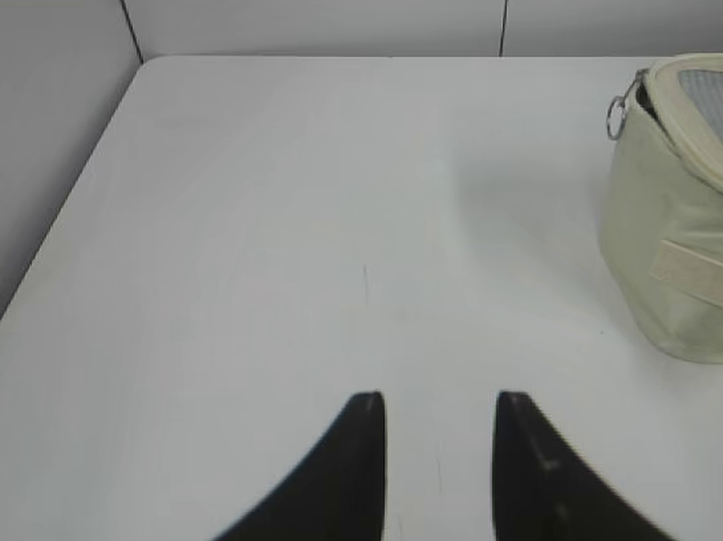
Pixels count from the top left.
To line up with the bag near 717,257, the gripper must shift right.
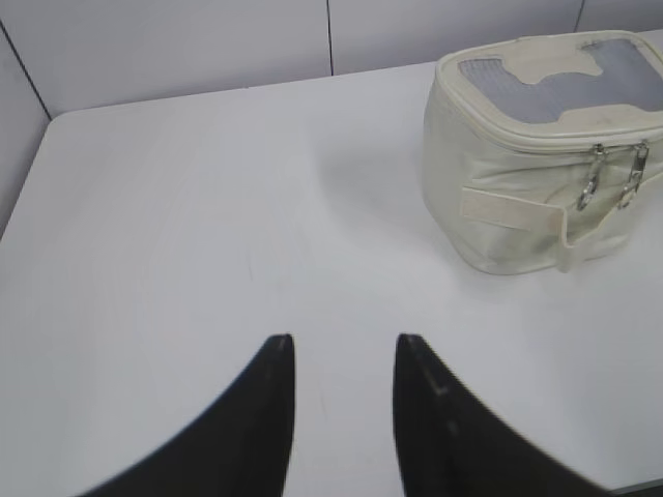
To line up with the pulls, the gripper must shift right.
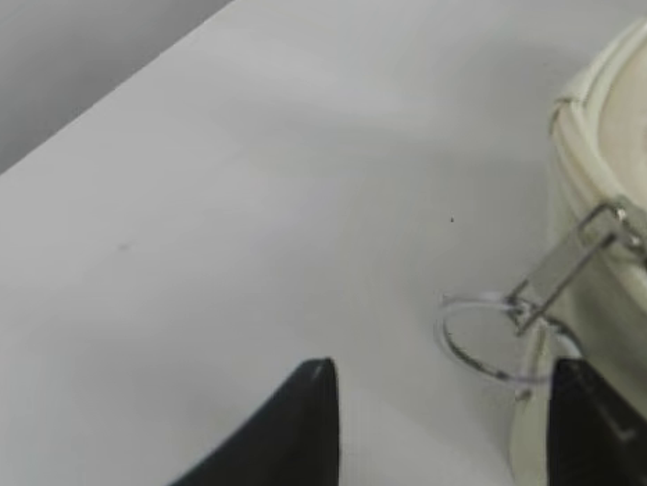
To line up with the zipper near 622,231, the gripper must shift right.
